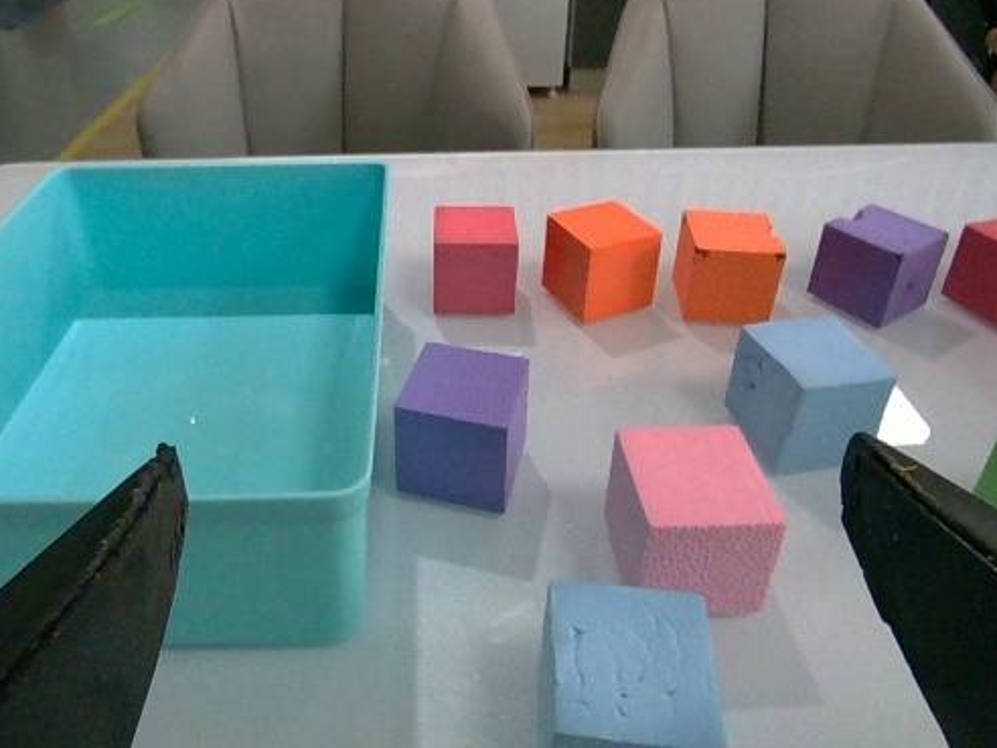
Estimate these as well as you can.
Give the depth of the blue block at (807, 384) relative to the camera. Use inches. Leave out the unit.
16.2

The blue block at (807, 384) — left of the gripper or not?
No.

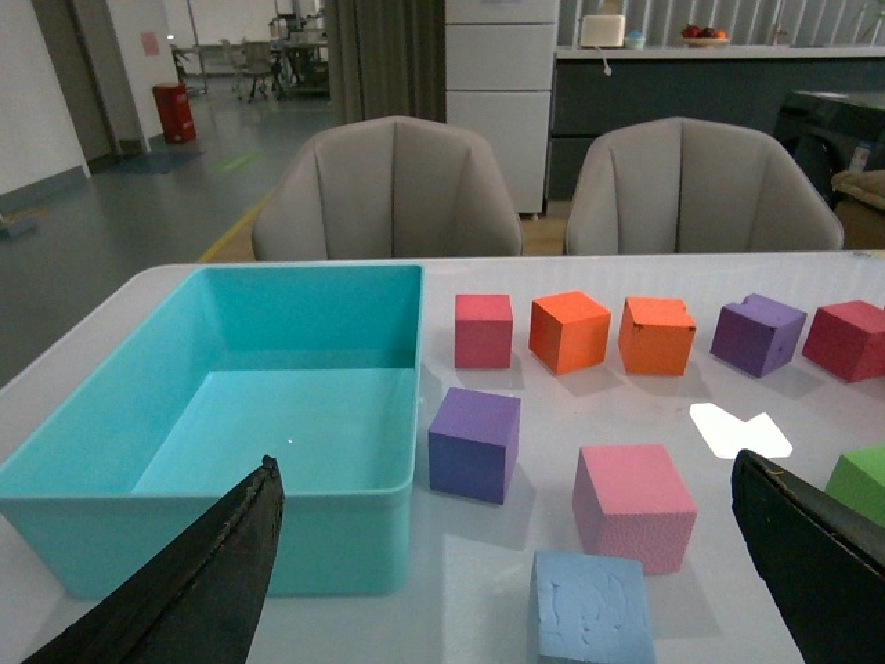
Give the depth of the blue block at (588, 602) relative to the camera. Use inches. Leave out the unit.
11.1

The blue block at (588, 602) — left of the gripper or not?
No.

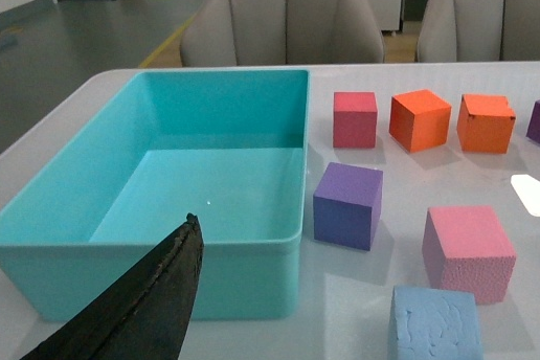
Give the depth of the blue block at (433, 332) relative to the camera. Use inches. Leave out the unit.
11.0

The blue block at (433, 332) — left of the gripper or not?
No.

